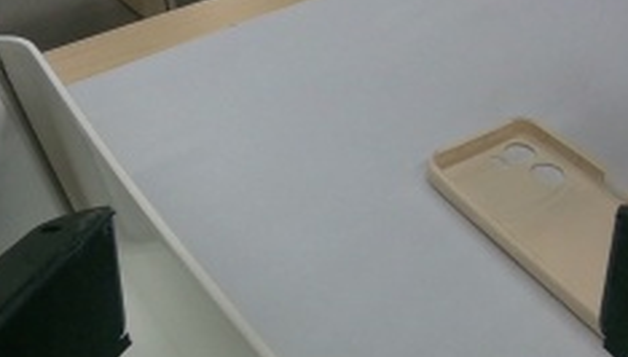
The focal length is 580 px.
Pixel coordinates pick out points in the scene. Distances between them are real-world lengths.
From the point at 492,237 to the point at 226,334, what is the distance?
0.597 feet

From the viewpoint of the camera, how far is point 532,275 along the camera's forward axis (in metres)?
0.275

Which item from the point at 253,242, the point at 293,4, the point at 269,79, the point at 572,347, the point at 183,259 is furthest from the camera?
the point at 293,4

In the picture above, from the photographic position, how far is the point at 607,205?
1.021 ft

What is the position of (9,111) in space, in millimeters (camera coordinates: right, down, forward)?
(-131, -29, 250)

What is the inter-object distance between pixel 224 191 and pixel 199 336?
14.7cm

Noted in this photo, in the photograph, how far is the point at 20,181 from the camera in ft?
0.841

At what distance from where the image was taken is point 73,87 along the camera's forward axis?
15.83 inches

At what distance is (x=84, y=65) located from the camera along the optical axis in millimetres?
462

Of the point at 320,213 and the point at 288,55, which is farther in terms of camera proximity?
the point at 288,55

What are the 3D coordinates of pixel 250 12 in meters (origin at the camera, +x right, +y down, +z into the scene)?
(-0.056, -0.149, 0.527)

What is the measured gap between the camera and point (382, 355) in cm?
24.4

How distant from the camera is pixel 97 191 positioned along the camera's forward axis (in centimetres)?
23.9

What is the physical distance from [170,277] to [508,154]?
0.232 meters

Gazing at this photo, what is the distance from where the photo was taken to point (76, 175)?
26.7cm

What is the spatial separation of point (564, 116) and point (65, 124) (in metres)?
0.295

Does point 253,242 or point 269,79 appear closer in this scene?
point 253,242

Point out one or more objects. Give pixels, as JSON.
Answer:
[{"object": "white bin", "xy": [191, 304]}]
